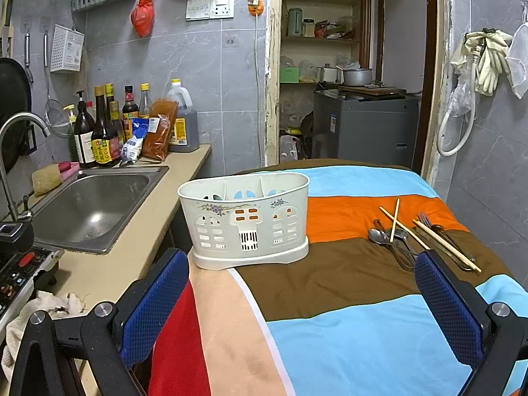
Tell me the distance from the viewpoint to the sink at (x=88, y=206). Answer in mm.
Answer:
672 millimetres
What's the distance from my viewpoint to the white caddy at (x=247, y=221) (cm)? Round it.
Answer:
36 centimetres
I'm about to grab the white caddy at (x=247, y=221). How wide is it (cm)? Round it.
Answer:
18 centimetres
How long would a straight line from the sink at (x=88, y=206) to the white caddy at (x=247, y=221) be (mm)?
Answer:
677 millimetres
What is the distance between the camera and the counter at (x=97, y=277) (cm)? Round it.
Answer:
32 centimetres
